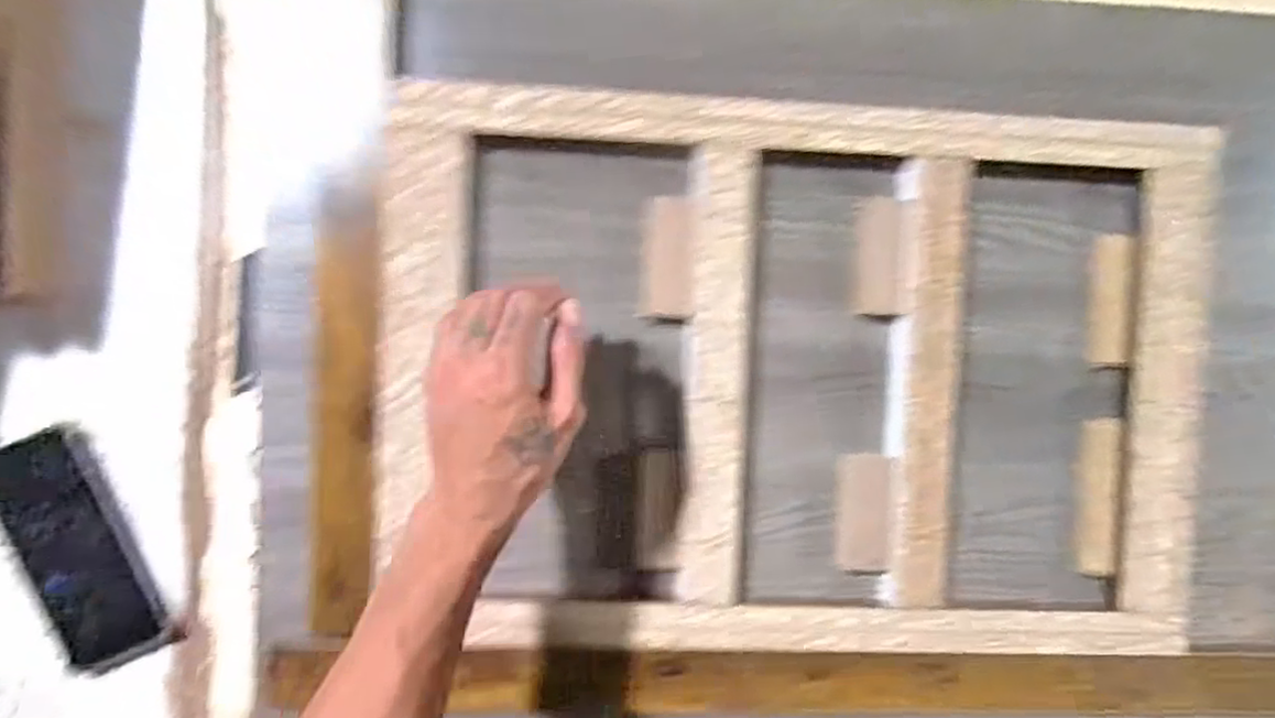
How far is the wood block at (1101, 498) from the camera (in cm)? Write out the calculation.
Edge pixels: (1100, 417), (1094, 577)
Physical span ≈ 11.5 cm
Span in the image = √((1100 - 1094)² + (577 - 417)²) = 160 px
Focal length ≈ 730 px
Distance = focal length · physical span / span in the image = 730 · 11.5 / 160 = 52.5 cm
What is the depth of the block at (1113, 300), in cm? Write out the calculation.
Edge pixels: (1113, 233), (1108, 367)
Physical span ≈ 9.6 cm
Span in the image = √((1113 - 1108)² + (367 - 233)²) = 134 px
Distance = focal length · physical span / span in the image = 730 · 9.6 / 134 = 52.3 cm
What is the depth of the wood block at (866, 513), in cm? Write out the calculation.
Edge pixels: (864, 452), (862, 573)
Physical span ≈ 8.6 cm
Span in the image = √((864 - 862)² + (573 - 452)²) = 121 px
Distance = focal length · physical span / span in the image = 730 · 8.6 / 121 = 51.9 cm
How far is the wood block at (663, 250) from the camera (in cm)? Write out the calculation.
Edge pixels: (667, 196), (665, 319)
Physical span ≈ 8.5 cm
Span in the image = √((667 - 665)² + (319 - 196)²) = 123 px
Distance = focal length · physical span / span in the image = 730 · 8.5 / 123 = 50.4 cm
